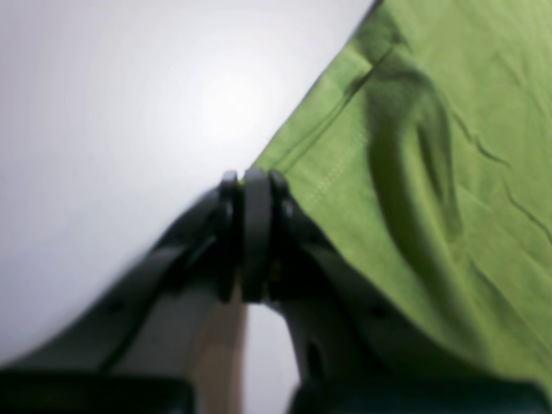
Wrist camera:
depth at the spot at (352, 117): 15 centimeters.
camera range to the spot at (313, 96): 14 centimeters.
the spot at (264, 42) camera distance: 12 centimeters.
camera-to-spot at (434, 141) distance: 17 centimeters.
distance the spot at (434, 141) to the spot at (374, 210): 5 centimeters.
